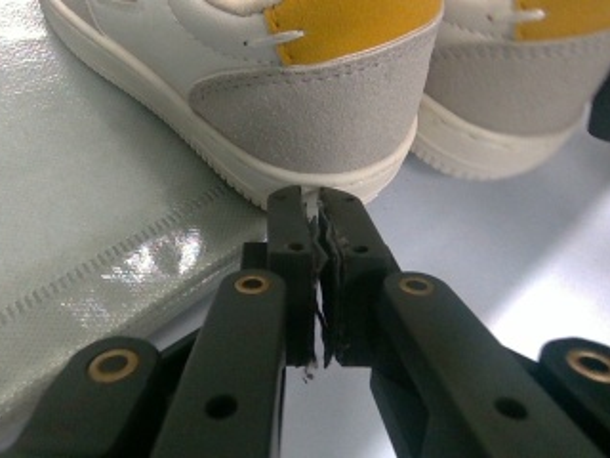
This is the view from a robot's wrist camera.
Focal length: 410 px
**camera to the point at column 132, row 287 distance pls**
112 mm

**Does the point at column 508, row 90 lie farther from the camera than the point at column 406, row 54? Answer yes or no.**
yes

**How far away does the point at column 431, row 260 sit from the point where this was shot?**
144 mm

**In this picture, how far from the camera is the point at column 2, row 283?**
104 mm

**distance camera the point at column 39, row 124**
127 mm

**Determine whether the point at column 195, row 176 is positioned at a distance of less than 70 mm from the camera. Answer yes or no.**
no

